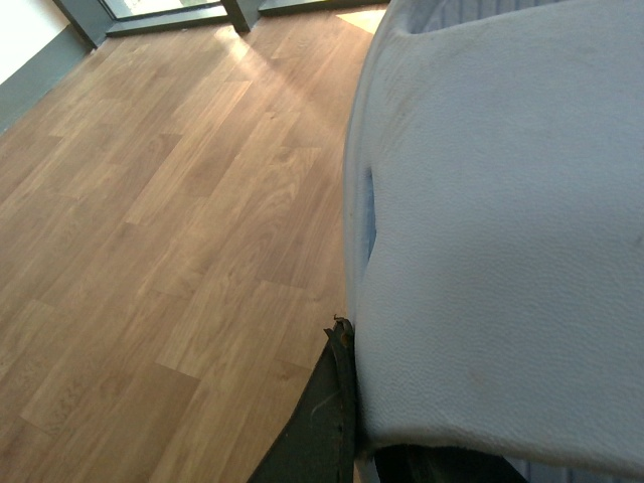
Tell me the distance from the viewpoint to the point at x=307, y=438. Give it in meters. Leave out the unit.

0.062

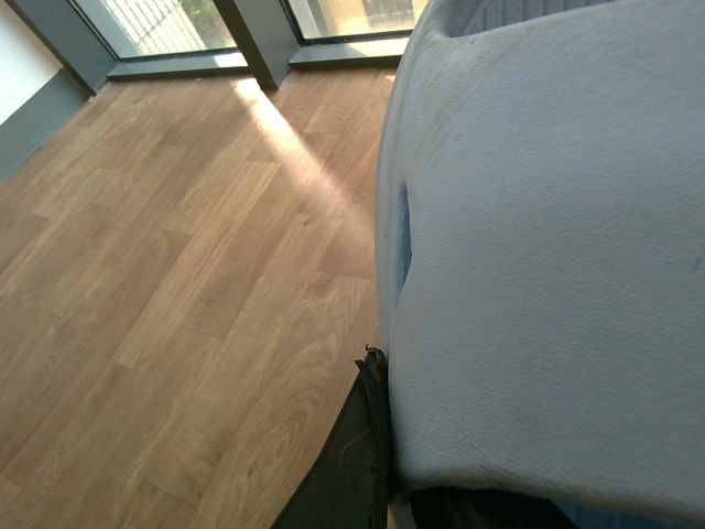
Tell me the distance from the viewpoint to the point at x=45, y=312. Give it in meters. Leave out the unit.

0.996

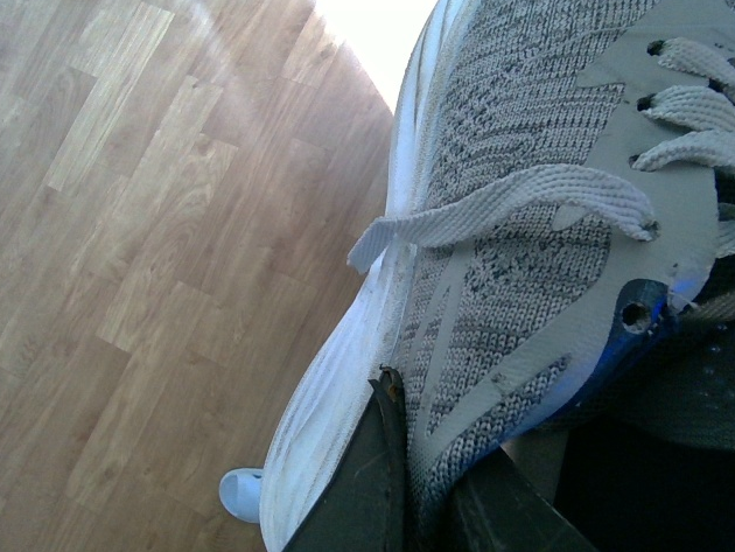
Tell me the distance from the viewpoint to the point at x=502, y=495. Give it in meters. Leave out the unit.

0.062

